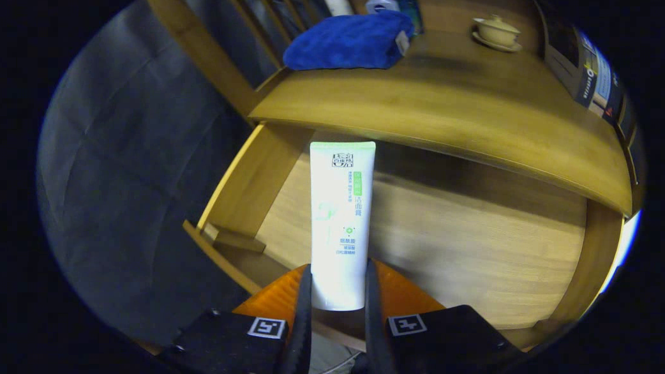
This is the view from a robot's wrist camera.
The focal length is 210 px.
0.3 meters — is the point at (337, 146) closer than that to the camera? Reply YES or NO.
YES
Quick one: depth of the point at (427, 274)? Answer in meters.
Looks like 0.224 meters.
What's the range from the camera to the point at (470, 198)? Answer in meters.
Estimated at 0.224 meters.
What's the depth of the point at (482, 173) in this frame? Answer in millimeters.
The camera is 226 millimeters from the point at (482, 173).
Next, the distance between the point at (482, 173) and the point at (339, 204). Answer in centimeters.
I get 22.3 centimeters.
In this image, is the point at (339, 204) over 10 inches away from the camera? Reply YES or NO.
NO
